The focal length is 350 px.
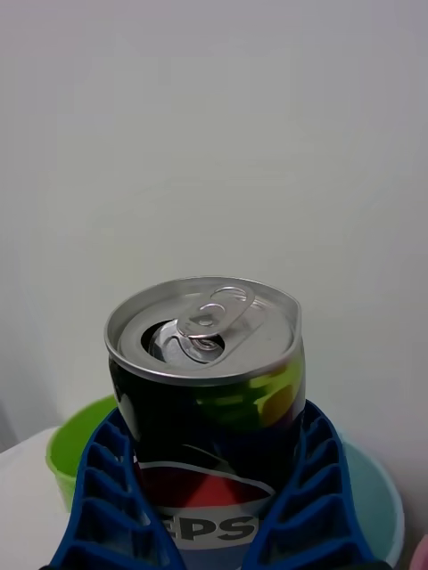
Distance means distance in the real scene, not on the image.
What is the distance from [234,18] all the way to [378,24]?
0.118m

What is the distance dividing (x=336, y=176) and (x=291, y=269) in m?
0.085

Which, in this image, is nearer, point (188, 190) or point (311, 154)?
point (311, 154)

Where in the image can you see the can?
(209,392)

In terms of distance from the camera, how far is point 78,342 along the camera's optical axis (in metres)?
0.654

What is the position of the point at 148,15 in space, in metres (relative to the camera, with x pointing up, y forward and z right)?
(0.265, 0.337, -0.060)

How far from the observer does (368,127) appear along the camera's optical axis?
236mm

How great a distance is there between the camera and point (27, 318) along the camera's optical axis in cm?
79.8

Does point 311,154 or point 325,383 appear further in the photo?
point 325,383

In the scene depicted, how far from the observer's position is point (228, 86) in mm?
299

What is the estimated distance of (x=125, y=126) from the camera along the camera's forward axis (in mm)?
403

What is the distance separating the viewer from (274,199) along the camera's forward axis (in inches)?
11.80

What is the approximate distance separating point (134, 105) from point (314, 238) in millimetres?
253

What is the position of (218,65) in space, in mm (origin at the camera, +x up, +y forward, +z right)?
(192, 300, 7)

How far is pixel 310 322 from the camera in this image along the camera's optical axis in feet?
1.006

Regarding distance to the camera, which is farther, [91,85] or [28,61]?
[28,61]

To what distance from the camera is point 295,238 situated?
296 mm

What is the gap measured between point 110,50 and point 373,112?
306 millimetres
